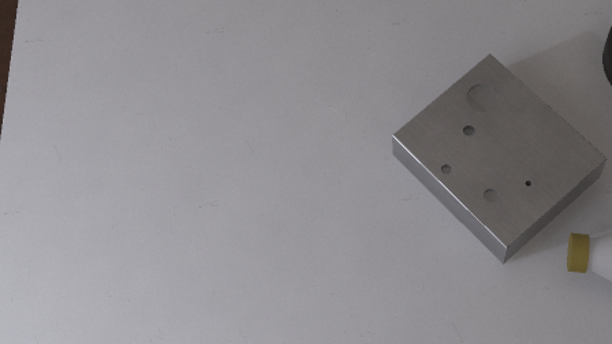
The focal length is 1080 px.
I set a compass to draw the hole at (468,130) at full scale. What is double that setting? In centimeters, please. 1.0
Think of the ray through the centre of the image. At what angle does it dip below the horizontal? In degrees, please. 67
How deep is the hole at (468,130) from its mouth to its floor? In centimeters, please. 0.6
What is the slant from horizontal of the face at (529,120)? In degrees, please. 0
